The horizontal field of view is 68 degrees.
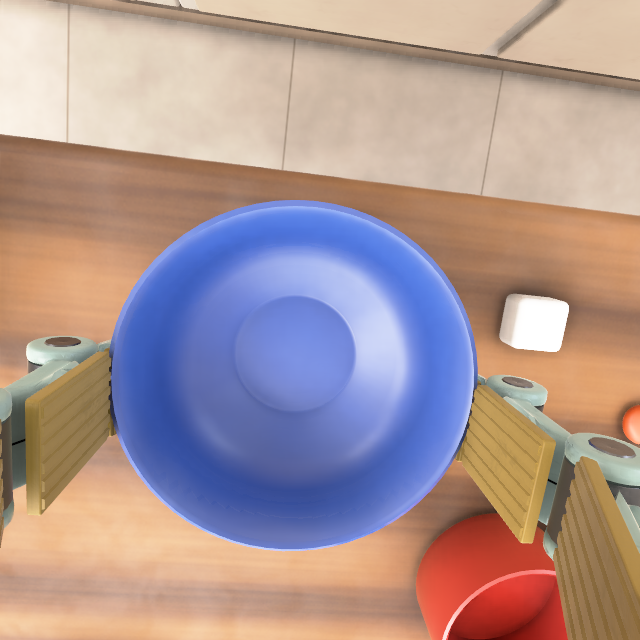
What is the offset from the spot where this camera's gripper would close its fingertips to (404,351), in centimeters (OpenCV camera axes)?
(4.7, -1.2, 0.3)

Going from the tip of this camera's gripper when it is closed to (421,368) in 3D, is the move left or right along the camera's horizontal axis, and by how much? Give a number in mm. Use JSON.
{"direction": "right", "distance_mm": 53}

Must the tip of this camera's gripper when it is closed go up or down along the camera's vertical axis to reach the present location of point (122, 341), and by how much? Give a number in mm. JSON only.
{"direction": "up", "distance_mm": 18}

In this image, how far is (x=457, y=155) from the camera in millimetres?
1047

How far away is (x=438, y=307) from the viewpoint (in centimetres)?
17.2

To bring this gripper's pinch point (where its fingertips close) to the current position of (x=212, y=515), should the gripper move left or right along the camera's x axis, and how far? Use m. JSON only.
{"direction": "left", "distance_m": 0.030}

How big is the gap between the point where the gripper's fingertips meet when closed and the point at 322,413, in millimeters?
26

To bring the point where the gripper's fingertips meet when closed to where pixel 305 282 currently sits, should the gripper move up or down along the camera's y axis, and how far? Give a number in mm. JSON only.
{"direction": "up", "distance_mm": 41}

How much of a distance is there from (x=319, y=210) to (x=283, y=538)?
12.3 cm

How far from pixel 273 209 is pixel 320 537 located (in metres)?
0.123

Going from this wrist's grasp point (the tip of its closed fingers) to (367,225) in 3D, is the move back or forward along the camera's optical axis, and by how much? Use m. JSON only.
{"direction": "back", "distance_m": 0.043}

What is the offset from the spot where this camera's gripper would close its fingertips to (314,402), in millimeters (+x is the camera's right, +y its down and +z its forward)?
(8, 12, 16)

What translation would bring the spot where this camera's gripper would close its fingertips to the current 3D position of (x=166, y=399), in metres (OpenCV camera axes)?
(-0.051, 0.006, -0.008)

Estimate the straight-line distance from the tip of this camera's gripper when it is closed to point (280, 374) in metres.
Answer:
0.014

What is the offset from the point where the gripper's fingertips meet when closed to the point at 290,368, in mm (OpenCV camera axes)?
(-2, -4, 11)

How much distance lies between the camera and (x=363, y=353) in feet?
0.684

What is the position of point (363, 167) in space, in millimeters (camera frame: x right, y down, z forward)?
(95, -335, 1038)

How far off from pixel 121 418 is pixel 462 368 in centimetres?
12.2

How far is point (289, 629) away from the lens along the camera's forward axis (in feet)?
1.055

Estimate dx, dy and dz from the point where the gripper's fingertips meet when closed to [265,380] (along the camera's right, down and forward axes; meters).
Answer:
(-0.013, 0.001, 0.012)
